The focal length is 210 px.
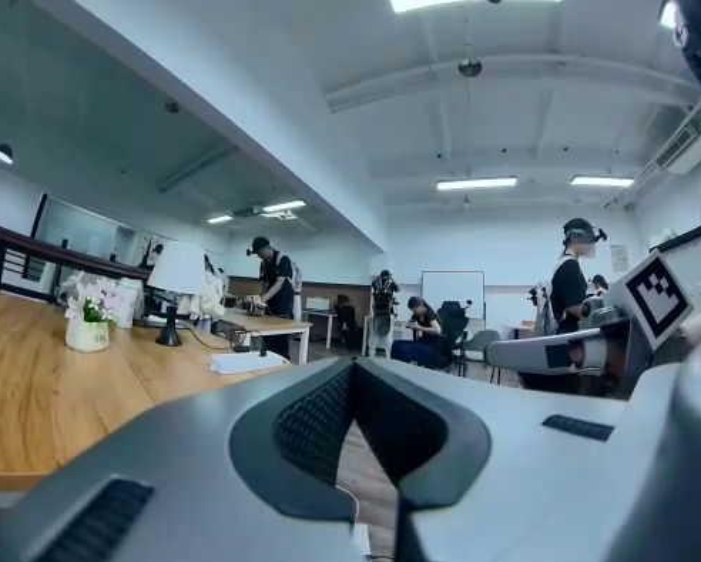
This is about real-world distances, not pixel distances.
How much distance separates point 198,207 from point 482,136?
6881 millimetres

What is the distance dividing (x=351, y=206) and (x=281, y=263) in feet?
4.382

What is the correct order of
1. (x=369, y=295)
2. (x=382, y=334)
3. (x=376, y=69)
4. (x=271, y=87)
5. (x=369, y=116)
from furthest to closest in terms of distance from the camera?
1. (x=369, y=295)
2. (x=382, y=334)
3. (x=369, y=116)
4. (x=376, y=69)
5. (x=271, y=87)

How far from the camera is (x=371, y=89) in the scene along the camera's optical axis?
6.505ft

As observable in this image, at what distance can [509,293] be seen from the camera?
3.543 meters

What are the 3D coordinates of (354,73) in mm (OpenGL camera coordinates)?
(27, 2418, -1835)

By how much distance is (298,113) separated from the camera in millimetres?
1791

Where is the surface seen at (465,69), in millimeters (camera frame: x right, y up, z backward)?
(939, 1688, -1107)

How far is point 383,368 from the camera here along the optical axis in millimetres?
98

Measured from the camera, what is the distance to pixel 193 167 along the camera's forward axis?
3503mm

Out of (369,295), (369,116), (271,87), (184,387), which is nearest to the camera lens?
(184,387)

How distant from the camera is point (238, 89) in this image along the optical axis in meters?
1.149

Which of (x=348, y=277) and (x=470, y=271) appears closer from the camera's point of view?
(x=470, y=271)

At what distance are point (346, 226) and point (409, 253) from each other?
1789 mm

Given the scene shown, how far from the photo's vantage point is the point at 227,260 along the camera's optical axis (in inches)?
246.03

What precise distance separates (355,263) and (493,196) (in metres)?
3.224

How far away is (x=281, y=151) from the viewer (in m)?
1.664

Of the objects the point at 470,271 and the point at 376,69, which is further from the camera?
the point at 470,271

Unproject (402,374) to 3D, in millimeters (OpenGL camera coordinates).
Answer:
(22, -41, -89)

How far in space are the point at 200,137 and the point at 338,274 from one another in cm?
390.7

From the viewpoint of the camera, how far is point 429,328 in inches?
93.95

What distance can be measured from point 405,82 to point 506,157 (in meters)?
2.156
